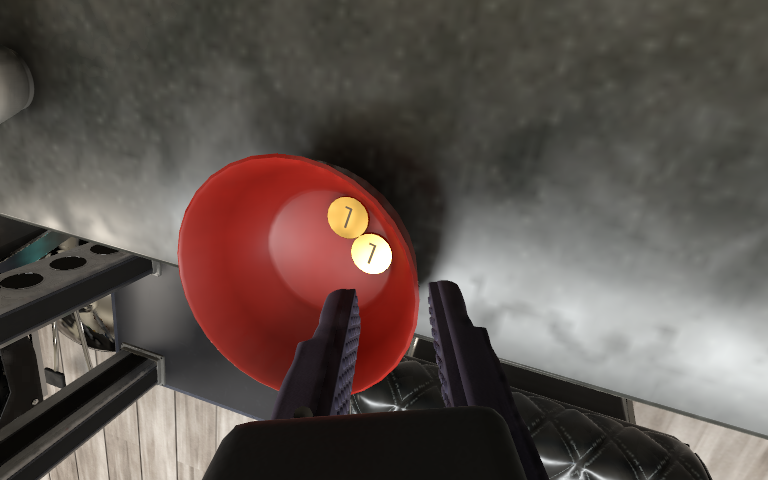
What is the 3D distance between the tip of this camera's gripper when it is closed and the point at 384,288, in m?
0.07

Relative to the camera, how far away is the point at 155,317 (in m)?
1.17

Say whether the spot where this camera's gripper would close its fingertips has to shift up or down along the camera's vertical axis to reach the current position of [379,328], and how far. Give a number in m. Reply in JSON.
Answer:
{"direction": "down", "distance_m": 0.021}

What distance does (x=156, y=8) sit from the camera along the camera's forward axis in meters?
0.23

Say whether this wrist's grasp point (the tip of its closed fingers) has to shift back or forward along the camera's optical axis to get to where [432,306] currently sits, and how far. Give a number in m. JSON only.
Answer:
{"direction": "back", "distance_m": 0.020}

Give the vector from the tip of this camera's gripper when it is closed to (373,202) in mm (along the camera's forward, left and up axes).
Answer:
(6, 8, 40)

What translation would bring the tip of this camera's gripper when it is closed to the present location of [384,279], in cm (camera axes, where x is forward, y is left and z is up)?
(6.8, 0.4, 0.4)

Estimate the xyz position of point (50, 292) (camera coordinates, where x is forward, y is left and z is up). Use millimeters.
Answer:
(843, 646, -102)

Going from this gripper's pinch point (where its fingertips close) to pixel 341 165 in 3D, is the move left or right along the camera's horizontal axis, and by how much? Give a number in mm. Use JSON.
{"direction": "left", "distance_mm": 26}

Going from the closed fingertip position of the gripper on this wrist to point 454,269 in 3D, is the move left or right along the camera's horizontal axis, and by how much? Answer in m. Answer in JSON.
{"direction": "right", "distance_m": 0.033}

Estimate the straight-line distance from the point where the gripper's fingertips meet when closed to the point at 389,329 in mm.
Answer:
57

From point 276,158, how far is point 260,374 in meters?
0.11

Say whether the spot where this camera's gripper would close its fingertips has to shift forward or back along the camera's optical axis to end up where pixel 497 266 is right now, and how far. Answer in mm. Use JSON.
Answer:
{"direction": "forward", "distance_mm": 53}

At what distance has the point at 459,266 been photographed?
225 millimetres

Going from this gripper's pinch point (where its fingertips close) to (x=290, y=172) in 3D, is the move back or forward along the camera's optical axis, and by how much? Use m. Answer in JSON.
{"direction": "forward", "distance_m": 0.044}

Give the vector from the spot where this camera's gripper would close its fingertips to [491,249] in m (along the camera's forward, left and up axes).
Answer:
(0.051, -0.050, 0.020)

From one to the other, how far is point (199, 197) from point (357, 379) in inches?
4.41

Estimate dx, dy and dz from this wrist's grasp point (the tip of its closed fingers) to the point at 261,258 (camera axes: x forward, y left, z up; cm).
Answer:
(8.0, 7.3, 1.4)

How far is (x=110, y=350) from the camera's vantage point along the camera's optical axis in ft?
5.37

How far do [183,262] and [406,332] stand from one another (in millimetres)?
113
